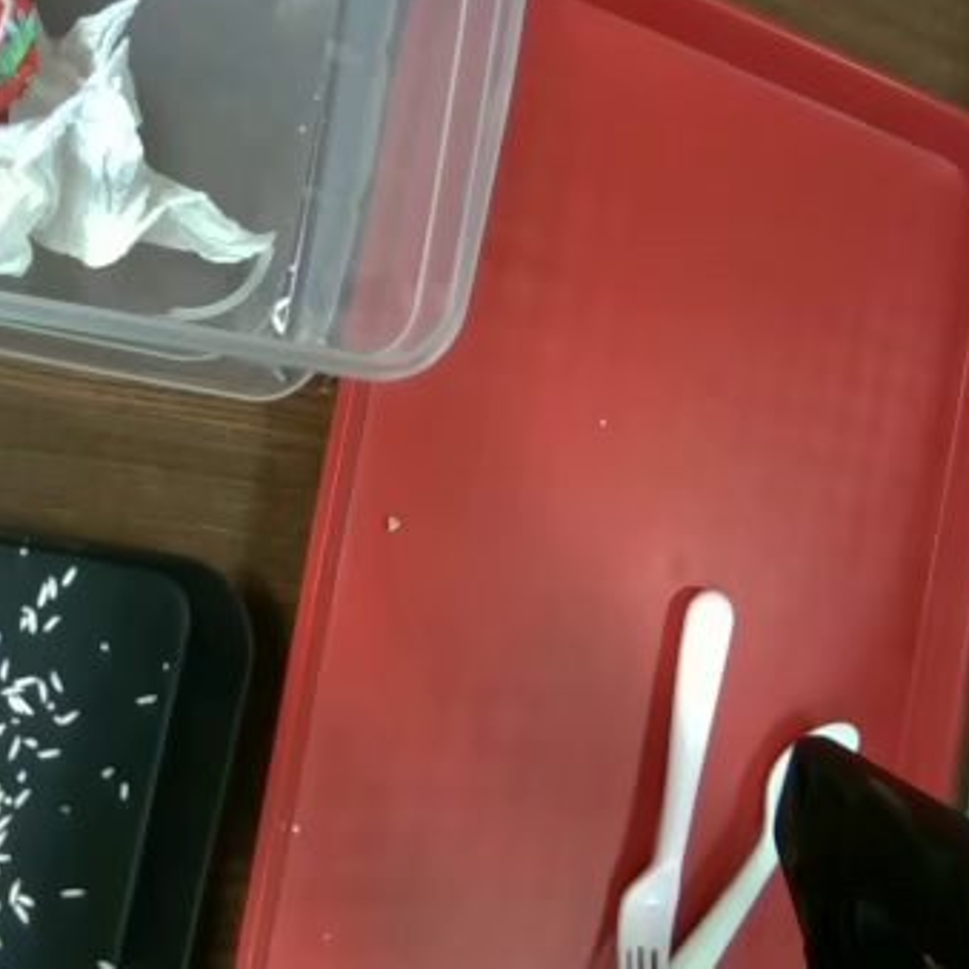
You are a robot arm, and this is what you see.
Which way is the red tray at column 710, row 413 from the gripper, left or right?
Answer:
Right
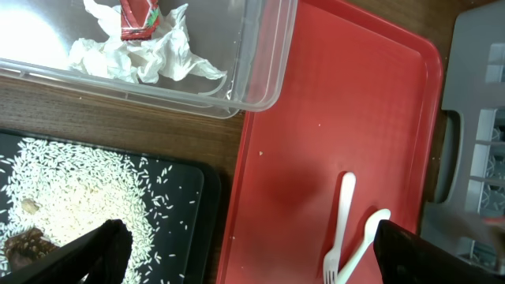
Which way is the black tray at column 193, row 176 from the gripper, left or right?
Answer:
Left
